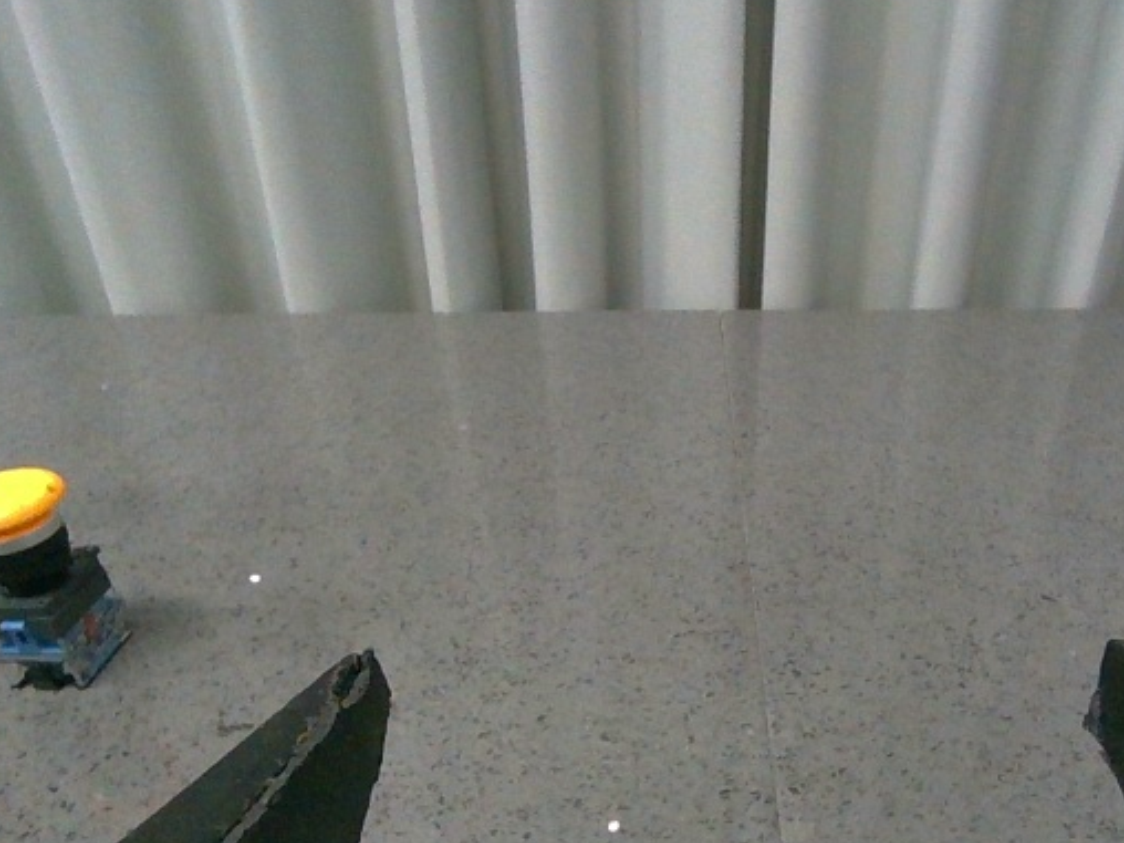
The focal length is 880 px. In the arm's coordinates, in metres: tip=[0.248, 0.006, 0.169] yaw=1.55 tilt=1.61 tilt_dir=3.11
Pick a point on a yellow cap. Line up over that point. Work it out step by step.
Yellow cap: pixel (3, 505)
Where the gripper would land: below the image
Offset right in the image ≈ -0.228 m
Offset up in the image ≈ 0.180 m
Image right, in the arm's axes = (cos(yaw), sin(yaw)) = (cos(1.55), sin(1.55)) = (0.021, 1.000)
Image up, in the arm's axes = (-sin(yaw), cos(yaw)) = (-1.000, 0.021)
Move = offset right × image right + offset up × image up = -0.228 × (0.021, 1.000) + 0.180 × (-1.000, 0.021) = (-0.185, -0.224) m
Goal = tip + move = (0.248, 0.006) + (-0.185, -0.224) = (0.063, -0.218) m
Distance to move = √((-0.185)² + (-0.224)²) = 0.291 m
Lined up before moving (within 0.02 m)? 0.291 ≥ 0.02, so no
